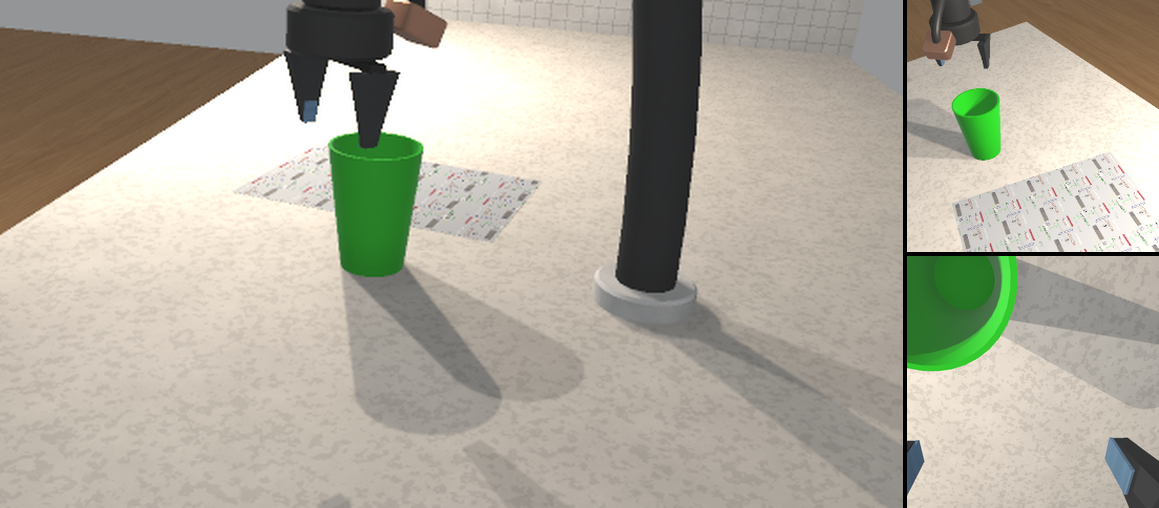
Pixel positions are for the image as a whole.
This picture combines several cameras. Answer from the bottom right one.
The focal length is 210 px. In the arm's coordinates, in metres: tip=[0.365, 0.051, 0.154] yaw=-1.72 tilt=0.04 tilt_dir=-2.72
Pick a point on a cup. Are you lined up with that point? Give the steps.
Cup: pixel (929, 307)
Where the gripper would land: (1010, 349)
Gap right in the image: about -0.062 m
Gap up in the image: about 0.046 m
Image right, in the arm's axes = (cos(yaw), sin(yaw)) = (cos(-1.72), sin(-1.72)) = (-0.149, -0.989)
Image up, in the arm's axes = (-sin(yaw), cos(yaw)) = (0.989, -0.149)
Move = gap right * image right + gap up * image up = -0.062 * (-0.149, -0.989) + 0.046 * (0.989, -0.149) = (0.055, 0.054) m
Target = tip + move = (0.365, 0.051) + (0.055, 0.054) = (0.420, 0.105) m
Distance to move = sqrt(0.055^2 + 0.054^2) = 0.077 m
Lined up (within 0.02 m)? 0.077 >= 0.02, so no
